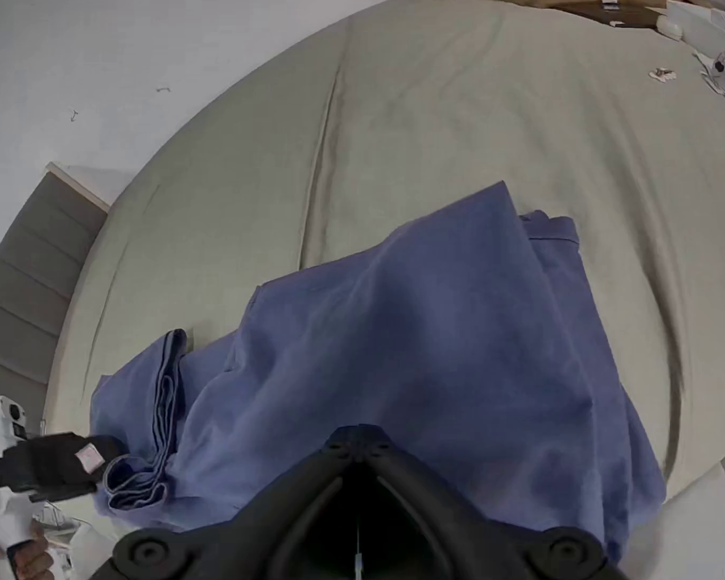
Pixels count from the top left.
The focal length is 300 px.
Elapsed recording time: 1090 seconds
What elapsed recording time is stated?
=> The stated elapsed recording time is 1090 seconds.
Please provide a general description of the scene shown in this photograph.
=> A blue piece of fabric lies partly folded on a pale, beige-covered surface. A black gripper is visible at the bottom edge, and another dark gripper attached to a white robotic arm is at the left, beside the cloth. A grey panelled object stands against the far left side, and a few small items are near the upper right corner.
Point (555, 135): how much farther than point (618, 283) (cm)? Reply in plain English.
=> Just about 5.8 centimetres.
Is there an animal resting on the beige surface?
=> No, there is no animal on the beige surface.
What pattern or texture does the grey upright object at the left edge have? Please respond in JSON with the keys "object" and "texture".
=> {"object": "grey upright object", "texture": "panelled, with parallel seams"}
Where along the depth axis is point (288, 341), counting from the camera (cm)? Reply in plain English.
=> Point (288, 341) sits about 17.1 centimetres away.
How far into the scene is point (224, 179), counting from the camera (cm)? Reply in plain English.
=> Maybe 37.6 centimetres.
